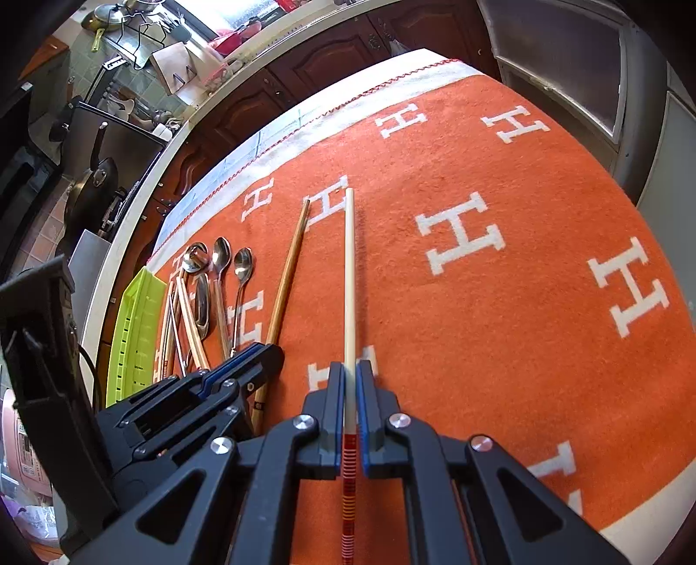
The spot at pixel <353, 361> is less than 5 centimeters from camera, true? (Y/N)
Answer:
N
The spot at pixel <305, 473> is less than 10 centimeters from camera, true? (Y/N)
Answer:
Y
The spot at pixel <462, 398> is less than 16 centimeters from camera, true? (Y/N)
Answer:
Y
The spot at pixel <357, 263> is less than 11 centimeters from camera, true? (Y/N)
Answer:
N
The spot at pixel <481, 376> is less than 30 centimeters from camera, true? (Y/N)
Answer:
Y
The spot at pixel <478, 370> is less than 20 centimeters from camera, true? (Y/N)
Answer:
Y
